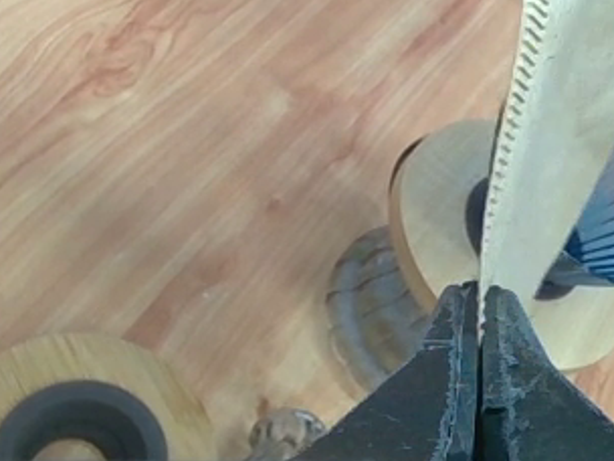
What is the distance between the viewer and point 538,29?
0.439 feet

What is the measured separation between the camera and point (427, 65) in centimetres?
55.4

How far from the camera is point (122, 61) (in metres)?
0.461

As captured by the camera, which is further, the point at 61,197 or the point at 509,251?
the point at 61,197

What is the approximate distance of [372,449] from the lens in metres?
0.082

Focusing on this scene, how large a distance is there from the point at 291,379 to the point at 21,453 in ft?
0.392

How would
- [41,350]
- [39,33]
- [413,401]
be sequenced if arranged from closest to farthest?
1. [413,401]
2. [41,350]
3. [39,33]

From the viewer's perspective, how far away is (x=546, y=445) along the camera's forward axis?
0.080 metres

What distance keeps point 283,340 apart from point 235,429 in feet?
0.160

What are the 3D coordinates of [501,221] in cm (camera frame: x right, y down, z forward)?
(3.2, -0.1, 14.2)

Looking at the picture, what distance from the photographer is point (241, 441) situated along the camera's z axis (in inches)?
15.35

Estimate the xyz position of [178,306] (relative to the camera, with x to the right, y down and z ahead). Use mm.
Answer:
(-54, 33, 410)

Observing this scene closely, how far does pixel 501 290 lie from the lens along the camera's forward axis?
13.6 centimetres

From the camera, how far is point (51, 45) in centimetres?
44.9

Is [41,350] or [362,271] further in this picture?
[362,271]

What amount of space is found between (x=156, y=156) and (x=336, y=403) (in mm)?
146

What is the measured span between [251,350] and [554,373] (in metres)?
0.318

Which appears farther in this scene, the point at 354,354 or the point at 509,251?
the point at 354,354

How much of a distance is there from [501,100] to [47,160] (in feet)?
0.944

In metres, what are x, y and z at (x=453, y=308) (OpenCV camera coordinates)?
(0.022, 0.012, 0.130)

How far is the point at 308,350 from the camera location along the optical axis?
42.3 centimetres

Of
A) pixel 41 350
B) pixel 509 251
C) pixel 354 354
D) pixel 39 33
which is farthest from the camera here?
pixel 39 33

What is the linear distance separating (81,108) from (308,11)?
0.522ft
